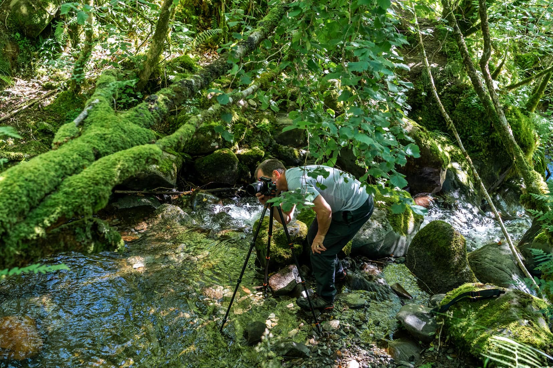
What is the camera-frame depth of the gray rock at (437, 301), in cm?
381.1
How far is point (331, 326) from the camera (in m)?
3.60
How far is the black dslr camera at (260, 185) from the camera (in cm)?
345.3
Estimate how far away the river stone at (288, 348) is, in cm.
318.6
